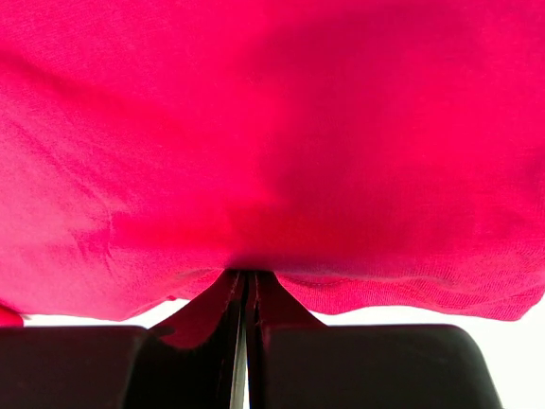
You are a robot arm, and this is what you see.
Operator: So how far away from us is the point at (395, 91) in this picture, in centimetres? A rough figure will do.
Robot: 9cm
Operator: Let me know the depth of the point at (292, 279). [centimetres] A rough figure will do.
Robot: 14cm
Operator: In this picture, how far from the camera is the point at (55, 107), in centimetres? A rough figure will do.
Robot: 10cm
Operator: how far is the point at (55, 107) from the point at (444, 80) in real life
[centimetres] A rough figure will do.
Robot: 10cm
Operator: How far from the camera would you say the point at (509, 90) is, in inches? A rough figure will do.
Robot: 3in
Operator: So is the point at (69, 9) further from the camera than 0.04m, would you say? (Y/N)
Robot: Y
